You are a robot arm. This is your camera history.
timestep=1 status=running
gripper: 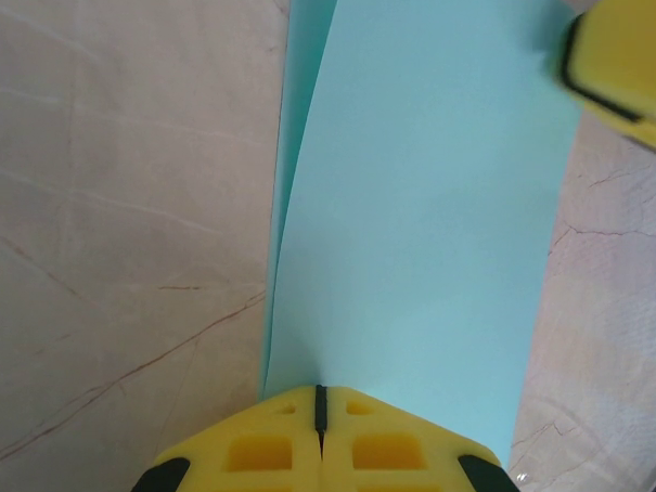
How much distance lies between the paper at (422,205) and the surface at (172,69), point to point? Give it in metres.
About 0.060 m.
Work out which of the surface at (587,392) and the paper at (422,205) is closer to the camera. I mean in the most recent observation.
The paper at (422,205).
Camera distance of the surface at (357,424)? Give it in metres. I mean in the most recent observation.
About 0.071 m.
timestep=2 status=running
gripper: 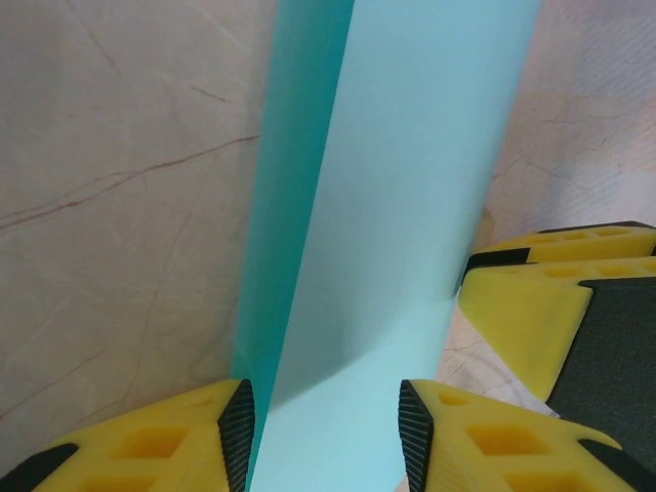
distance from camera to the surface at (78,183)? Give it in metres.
About 0.061 m.
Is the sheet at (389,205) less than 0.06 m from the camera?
Nope.
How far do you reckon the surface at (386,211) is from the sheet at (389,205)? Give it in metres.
About 0.002 m.
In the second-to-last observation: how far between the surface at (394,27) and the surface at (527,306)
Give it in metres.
About 0.100 m.
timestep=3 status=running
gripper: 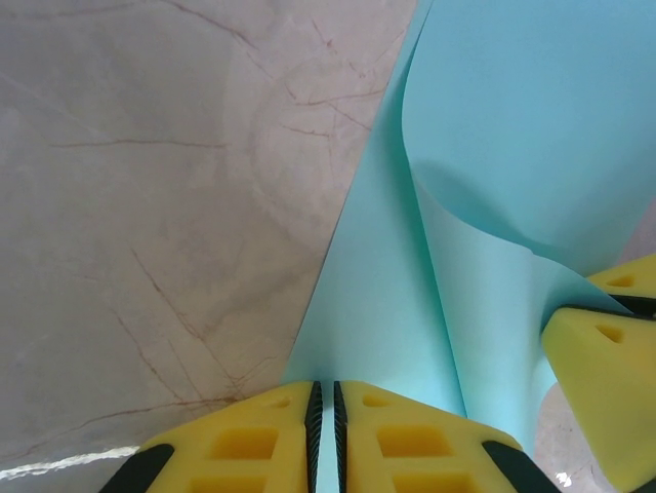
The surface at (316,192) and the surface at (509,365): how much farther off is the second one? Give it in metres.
About 0.031 m.
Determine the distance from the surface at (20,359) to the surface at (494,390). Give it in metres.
About 0.108 m.
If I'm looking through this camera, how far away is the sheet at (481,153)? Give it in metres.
About 0.087 m.
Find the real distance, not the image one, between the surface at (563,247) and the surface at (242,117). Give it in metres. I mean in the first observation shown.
About 0.122 m.
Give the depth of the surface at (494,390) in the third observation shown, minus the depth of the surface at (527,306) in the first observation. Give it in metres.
-0.031 m.
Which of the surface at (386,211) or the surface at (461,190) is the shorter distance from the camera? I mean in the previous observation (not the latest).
The surface at (386,211).
